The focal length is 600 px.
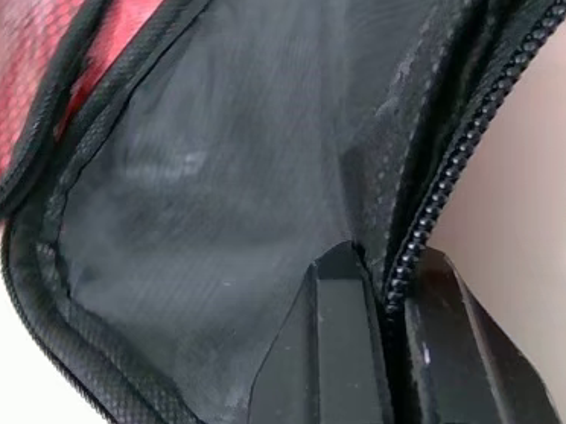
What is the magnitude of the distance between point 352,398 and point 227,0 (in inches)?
4.31

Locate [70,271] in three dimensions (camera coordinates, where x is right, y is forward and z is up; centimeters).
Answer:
(-4.6, 13.3, -1.3)

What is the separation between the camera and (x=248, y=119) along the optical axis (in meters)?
0.128

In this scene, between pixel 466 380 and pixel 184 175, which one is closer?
pixel 466 380

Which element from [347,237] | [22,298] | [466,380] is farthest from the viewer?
[22,298]

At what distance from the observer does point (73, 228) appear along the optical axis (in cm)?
13.9

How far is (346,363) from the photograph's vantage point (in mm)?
66

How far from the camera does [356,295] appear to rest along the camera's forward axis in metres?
0.072

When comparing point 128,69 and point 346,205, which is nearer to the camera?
point 346,205

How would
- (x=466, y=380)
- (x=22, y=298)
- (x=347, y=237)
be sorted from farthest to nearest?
(x=22, y=298) → (x=347, y=237) → (x=466, y=380)

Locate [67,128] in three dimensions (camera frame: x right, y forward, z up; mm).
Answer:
(-53, 149, 21)

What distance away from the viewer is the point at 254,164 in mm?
122

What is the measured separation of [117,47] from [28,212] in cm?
4.5

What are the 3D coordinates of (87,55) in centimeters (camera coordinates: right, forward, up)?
(-4.9, 15.2, 3.9)

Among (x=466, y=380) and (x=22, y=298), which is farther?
(x=22, y=298)

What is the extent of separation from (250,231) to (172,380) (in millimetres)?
31

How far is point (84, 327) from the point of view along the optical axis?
12.0 centimetres

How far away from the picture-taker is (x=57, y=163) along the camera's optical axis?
14.8 cm

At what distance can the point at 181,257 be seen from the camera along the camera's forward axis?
0.122 metres

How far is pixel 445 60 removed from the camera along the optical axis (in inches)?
2.73

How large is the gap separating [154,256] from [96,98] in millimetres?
48

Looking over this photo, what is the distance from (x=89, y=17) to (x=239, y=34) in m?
0.041
